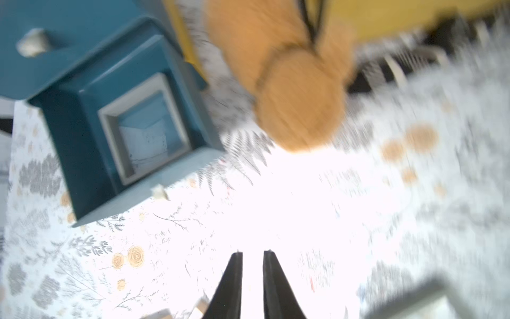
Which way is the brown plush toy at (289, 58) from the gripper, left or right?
right
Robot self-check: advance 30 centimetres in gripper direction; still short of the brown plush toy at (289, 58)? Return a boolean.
false
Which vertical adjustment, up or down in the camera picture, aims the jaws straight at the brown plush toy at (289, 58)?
up
